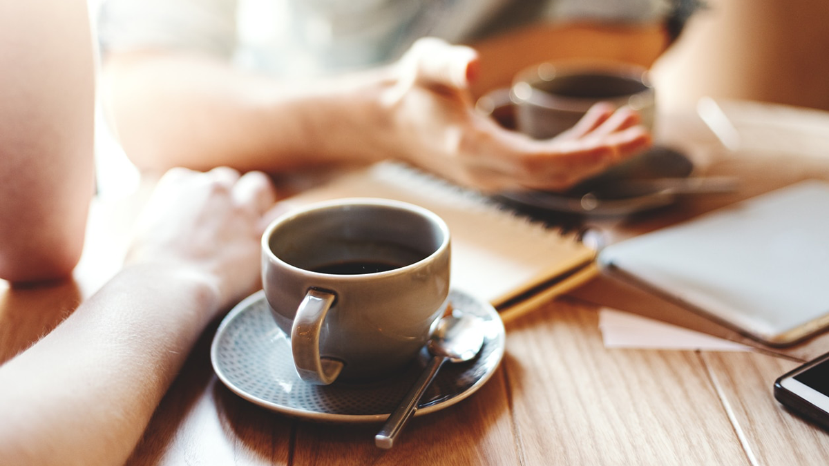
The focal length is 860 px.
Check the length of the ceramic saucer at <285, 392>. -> 13.9 cm.
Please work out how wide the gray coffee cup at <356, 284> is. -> 9.3 cm.
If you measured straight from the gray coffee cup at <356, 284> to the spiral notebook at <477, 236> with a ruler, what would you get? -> 20.7 cm.
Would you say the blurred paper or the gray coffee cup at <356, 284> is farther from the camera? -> The blurred paper.
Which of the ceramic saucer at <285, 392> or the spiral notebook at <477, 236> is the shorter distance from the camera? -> The ceramic saucer.
